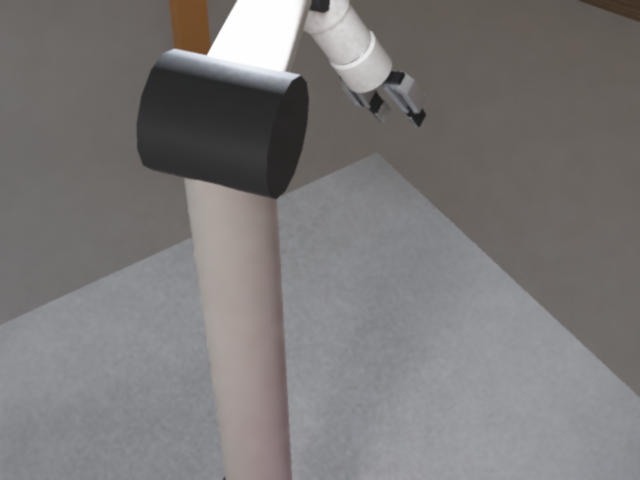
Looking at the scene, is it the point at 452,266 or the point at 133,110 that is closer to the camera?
the point at 452,266

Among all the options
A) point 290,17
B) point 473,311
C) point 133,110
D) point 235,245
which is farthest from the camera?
point 133,110

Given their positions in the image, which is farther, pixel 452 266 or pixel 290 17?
pixel 452 266

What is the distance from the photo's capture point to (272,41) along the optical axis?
0.811 m

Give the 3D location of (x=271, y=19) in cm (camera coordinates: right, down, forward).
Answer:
(-3.7, -16.9, 85.3)

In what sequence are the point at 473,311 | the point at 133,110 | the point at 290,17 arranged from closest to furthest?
the point at 290,17 → the point at 473,311 → the point at 133,110

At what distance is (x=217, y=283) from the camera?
800 mm

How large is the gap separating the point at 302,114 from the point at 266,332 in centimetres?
19.2

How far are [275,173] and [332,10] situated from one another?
0.499m

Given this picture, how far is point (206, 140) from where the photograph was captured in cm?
68.8

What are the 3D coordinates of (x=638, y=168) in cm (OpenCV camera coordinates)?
(81.1, -18.2, 284.1)

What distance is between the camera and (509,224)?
2701 mm

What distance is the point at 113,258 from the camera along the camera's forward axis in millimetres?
2623

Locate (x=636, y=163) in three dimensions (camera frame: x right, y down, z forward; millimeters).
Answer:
(809, -196, 2854)

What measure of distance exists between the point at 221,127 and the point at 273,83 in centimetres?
4.3

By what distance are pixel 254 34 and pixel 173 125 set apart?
143mm

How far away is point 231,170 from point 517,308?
0.925 meters

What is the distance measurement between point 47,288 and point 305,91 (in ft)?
6.366

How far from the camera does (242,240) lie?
763 mm

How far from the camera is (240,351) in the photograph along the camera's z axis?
2.802 ft

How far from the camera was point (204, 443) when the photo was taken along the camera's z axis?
1393 mm

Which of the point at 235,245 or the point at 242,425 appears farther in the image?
the point at 242,425

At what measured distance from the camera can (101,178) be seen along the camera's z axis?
281.6 centimetres
